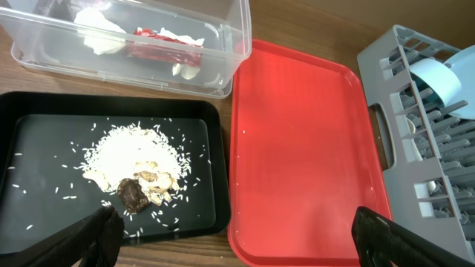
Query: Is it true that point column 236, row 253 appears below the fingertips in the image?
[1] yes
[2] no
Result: 1
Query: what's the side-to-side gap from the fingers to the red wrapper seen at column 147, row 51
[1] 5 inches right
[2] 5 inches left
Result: 2
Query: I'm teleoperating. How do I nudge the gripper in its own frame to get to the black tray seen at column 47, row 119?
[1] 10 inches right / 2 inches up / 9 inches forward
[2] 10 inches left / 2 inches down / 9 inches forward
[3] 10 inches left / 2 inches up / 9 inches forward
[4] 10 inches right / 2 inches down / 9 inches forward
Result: 2
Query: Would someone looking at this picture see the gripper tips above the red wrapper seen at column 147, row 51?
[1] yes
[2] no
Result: 2
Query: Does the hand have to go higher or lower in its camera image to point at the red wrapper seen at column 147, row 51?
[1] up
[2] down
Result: 1
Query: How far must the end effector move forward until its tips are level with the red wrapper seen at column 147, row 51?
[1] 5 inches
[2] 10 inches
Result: 2
